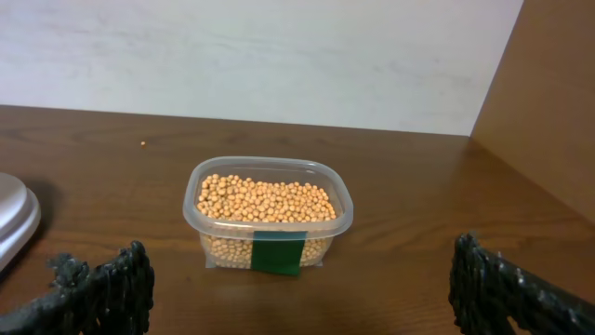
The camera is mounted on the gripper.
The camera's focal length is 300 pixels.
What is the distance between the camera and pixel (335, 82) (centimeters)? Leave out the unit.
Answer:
59.8
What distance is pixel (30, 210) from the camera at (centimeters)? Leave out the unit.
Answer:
29.3
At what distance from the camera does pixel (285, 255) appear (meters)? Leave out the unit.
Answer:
0.278
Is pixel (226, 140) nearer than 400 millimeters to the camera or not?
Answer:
Nope
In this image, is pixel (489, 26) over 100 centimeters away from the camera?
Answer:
Nope
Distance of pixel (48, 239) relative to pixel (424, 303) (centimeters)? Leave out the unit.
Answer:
37.8
